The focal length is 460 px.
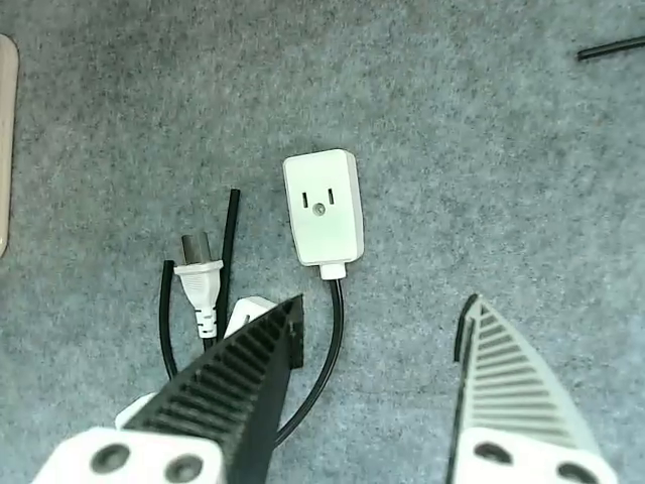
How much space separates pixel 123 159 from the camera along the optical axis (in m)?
0.243

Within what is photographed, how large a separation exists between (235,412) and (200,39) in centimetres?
19.7

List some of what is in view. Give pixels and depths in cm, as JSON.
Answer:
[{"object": "grey bench", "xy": [523, 121], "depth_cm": 18.8}]

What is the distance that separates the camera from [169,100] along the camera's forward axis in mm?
234

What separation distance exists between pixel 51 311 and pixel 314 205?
0.561 feet

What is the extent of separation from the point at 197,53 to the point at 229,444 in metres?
0.201

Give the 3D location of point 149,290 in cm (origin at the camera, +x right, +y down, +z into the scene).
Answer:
(-8.6, 2.8, 24.0)

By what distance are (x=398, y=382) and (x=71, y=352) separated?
180mm

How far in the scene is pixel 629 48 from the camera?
0.177 m

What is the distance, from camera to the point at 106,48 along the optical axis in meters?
0.243

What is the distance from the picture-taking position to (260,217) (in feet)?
0.728

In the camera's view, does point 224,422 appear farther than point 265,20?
No

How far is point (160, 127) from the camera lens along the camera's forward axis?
0.775ft

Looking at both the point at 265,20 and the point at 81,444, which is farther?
the point at 265,20

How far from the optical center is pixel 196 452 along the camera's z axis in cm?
7.5

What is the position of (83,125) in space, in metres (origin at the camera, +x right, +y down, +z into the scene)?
(-0.125, -0.060, 0.250)

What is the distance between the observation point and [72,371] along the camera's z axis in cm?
25.6

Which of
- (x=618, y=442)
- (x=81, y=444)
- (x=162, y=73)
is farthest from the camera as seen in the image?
(x=162, y=73)
